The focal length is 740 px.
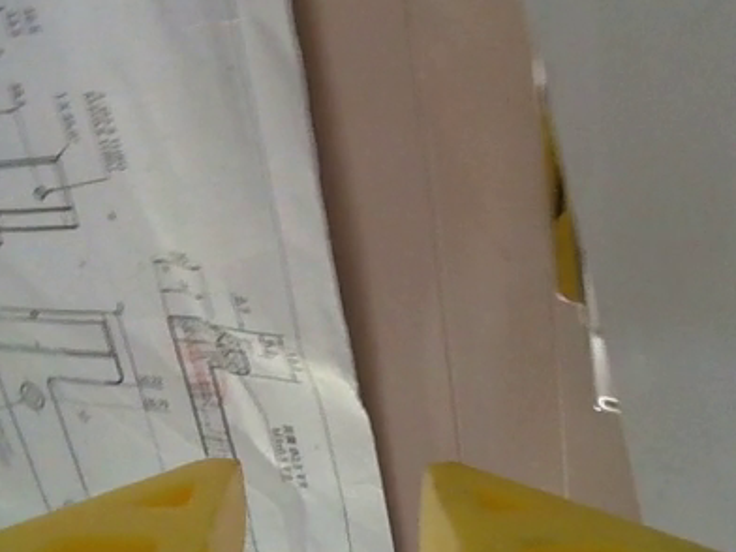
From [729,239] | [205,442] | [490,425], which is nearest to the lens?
[729,239]

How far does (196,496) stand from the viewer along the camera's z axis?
0.261ft

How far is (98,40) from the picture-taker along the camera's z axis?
0.472 feet

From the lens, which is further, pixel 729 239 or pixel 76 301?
pixel 76 301

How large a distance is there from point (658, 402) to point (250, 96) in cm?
9.0

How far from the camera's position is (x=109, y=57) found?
0.474 ft

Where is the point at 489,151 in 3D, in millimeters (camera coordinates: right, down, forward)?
(20, -21, 123)

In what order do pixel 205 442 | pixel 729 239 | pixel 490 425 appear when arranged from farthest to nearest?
1. pixel 205 442
2. pixel 490 425
3. pixel 729 239

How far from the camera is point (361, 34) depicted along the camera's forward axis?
123 millimetres

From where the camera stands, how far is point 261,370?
163mm

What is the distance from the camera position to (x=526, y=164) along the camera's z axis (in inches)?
4.78

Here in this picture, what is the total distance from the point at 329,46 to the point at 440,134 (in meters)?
0.025

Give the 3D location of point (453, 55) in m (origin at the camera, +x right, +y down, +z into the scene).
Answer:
(0.014, -0.036, 0.118)

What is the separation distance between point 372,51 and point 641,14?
0.042 m

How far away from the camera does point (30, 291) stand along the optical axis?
184 mm

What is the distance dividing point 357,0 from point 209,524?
86mm

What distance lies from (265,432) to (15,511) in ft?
0.373

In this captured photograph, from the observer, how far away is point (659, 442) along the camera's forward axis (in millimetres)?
132

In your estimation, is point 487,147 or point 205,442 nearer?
point 487,147

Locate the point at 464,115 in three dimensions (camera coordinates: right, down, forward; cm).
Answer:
(1.6, -2.7, 12.2)

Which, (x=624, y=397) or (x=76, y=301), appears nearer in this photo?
(x=624, y=397)

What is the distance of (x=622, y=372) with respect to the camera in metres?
0.130

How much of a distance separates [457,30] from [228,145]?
5.1 centimetres
